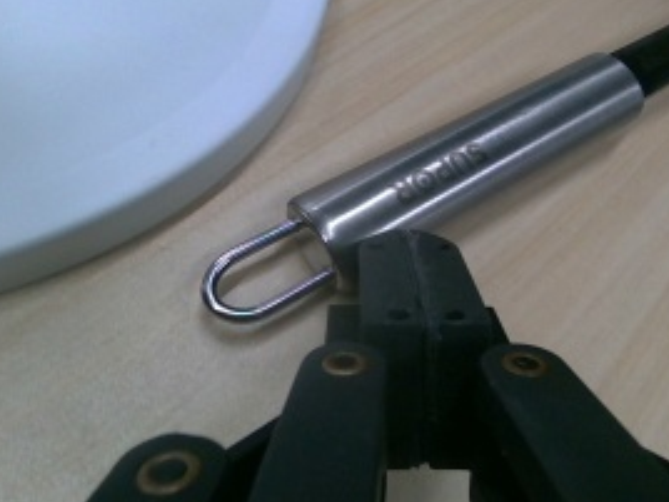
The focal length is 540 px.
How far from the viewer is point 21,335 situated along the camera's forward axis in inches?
3.73

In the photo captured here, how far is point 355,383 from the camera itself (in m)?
0.07

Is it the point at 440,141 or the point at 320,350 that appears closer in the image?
the point at 320,350

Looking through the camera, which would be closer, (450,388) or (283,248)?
(450,388)

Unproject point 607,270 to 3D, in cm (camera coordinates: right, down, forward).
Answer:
(6.7, 0.5, 13.1)

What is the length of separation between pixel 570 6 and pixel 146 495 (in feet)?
0.62

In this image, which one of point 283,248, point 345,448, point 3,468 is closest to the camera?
point 345,448

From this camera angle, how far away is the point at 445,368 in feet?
0.24

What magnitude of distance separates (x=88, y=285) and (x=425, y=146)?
73mm

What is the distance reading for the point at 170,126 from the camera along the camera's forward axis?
4.22 inches

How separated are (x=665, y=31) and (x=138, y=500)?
18.4 centimetres

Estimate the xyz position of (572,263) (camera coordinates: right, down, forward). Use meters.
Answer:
(0.058, 0.003, 0.130)

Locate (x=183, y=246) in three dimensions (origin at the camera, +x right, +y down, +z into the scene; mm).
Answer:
(-30, -1, 109)

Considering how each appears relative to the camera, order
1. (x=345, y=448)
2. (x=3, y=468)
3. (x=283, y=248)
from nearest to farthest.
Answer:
(x=345, y=448) → (x=3, y=468) → (x=283, y=248)

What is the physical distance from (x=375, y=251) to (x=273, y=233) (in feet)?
0.09

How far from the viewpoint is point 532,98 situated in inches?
5.05

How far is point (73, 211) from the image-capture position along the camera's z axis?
9.5cm

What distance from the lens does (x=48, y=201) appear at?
3.73 inches

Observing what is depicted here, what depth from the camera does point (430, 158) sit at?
11.5cm

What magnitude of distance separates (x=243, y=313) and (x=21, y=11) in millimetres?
78

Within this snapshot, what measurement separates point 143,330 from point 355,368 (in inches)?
1.91

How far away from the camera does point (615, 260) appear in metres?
0.13

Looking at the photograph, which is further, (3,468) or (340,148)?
(340,148)
